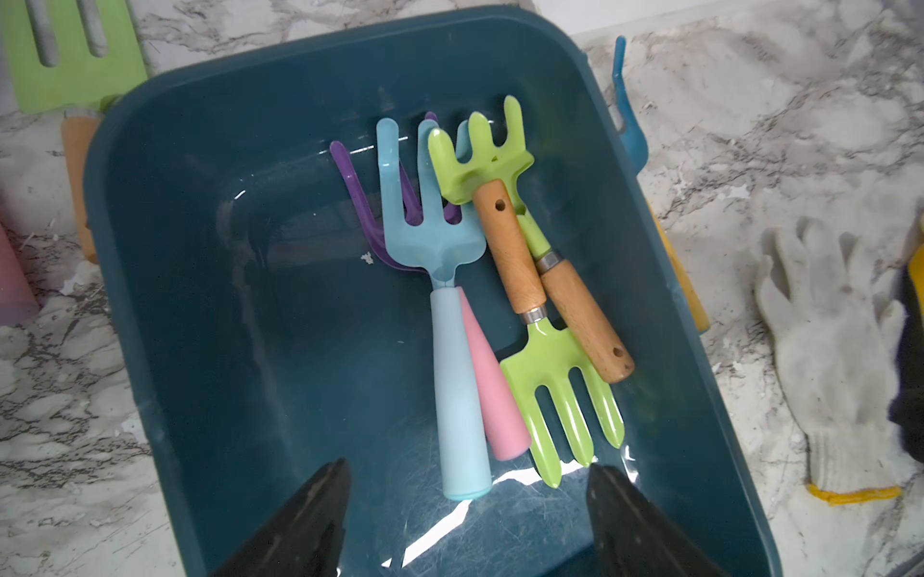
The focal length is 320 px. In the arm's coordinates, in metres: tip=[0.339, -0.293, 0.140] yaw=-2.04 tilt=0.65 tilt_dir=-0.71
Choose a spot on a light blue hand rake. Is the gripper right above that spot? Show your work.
Light blue hand rake: at (450, 349)
Going straight down, the gripper lands at: (442, 424)
Offset right in the image ≈ 0.005 m
Offset up in the image ≈ 0.035 m
Image right, in the arm's axes = (cos(yaw), sin(yaw)) = (cos(-2.04), sin(-2.04)) = (-0.452, -0.892)
Image up, in the arm's axes = (-sin(yaw), cos(yaw)) = (0.892, -0.452)
Move = offset right * image right + offset up * image up = 0.005 * (-0.452, -0.892) + 0.035 * (0.892, -0.452) = (0.029, -0.020) m
Goal = tip + move = (0.339, -0.293) + (0.029, -0.020) = (0.368, -0.313) m
Distance to move = sqrt(0.029^2 + (-0.020)^2) = 0.035 m
Lined up (within 0.02 m)? 0.035 >= 0.02, so no
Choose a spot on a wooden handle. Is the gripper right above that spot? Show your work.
Wooden handle: at (510, 248)
Going straight down, the gripper lands at: (442, 424)
Offset right in the image ≈ 0.042 m
Offset up in the image ≈ 0.093 m
Image right, in the arm's axes = (cos(yaw), sin(yaw)) = (cos(-2.04), sin(-2.04)) = (-0.452, -0.892)
Image up, in the arm's axes = (-sin(yaw), cos(yaw)) = (0.892, -0.452)
Move = offset right * image right + offset up * image up = 0.042 * (-0.452, -0.892) + 0.093 * (0.892, -0.452) = (0.064, -0.080) m
Goal = tip + move = (0.339, -0.293) + (0.064, -0.080) = (0.403, -0.373) m
Distance to move = sqrt(0.064^2 + (-0.080)^2) = 0.102 m
Lined up (within 0.02 m)? 0.102 >= 0.02, so no
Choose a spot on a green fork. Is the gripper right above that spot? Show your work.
Green fork: at (561, 384)
Going straight down, the gripper lands at: (442, 424)
Offset right in the image ≈ 0.085 m
Offset up in the image ≈ 0.014 m
Image right, in the arm's axes = (cos(yaw), sin(yaw)) = (cos(-2.04), sin(-2.04)) = (-0.452, -0.892)
Image up, in the arm's axes = (-sin(yaw), cos(yaw)) = (0.892, -0.452)
Move = offset right * image right + offset up * image up = 0.085 * (-0.452, -0.892) + 0.014 * (0.892, -0.452) = (-0.026, -0.082) m
Goal = tip + move = (0.339, -0.293) + (-0.026, -0.082) = (0.313, -0.375) m
Distance to move = sqrt((-0.026)^2 + (-0.082)^2) = 0.086 m
Lined up (within 0.02 m)? 0.086 >= 0.02, so no
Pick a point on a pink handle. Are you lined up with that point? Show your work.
Pink handle: at (487, 395)
Going straight down, the gripper lands at: (442, 424)
Offset right in the image ≈ 0.025 m
Offset up in the image ≈ 0.012 m
Image right, in the arm's axes = (cos(yaw), sin(yaw)) = (cos(-2.04), sin(-2.04)) = (-0.452, -0.892)
Image up, in the arm's axes = (-sin(yaw), cos(yaw)) = (0.892, -0.452)
Move = offset right * image right + offset up * image up = 0.025 * (-0.452, -0.892) + 0.012 * (0.892, -0.452) = (-0.001, -0.028) m
Goal = tip + move = (0.339, -0.293) + (-0.001, -0.028) = (0.338, -0.321) m
Distance to move = sqrt((-0.001)^2 + (-0.028)^2) = 0.028 m
Lined up (within 0.02 m)? 0.028 >= 0.02, so no
